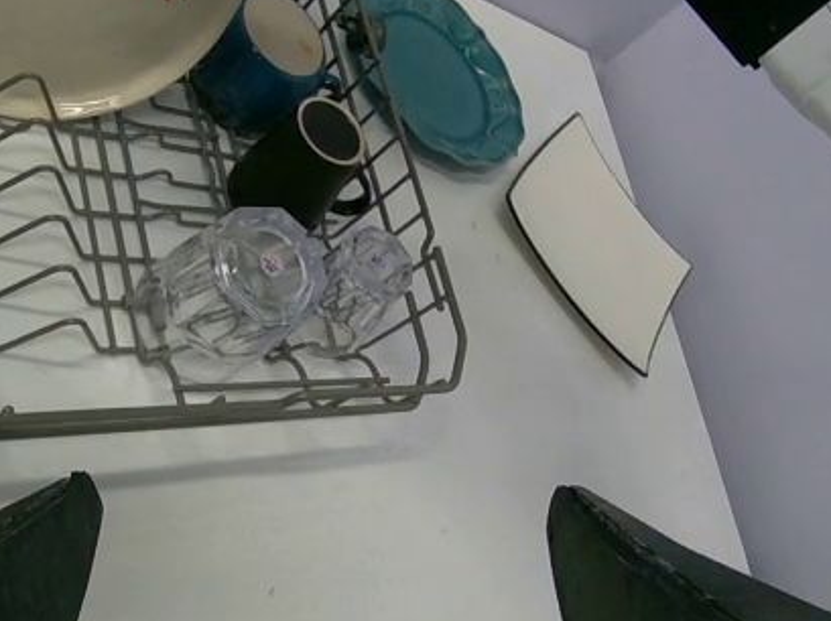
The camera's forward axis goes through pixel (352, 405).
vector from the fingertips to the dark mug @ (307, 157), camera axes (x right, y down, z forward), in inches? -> -0.8, -6.6, 13.0
